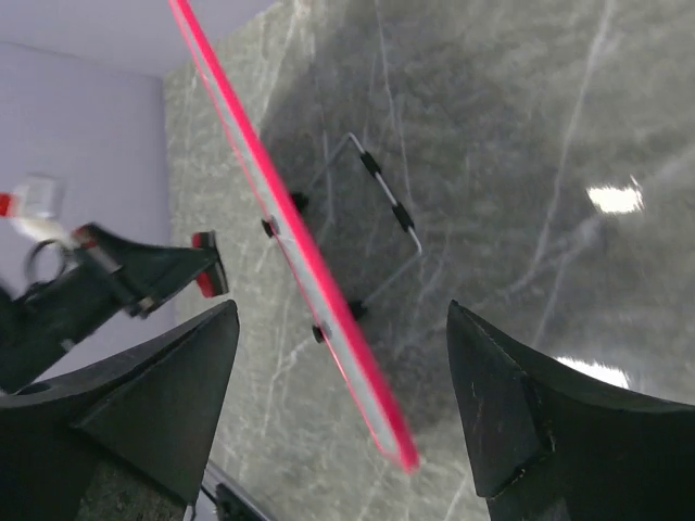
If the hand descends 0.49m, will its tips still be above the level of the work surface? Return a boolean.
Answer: false
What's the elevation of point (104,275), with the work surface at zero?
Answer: 0.211m
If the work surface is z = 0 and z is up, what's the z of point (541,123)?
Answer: 0.000m
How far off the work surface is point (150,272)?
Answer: 0.169m
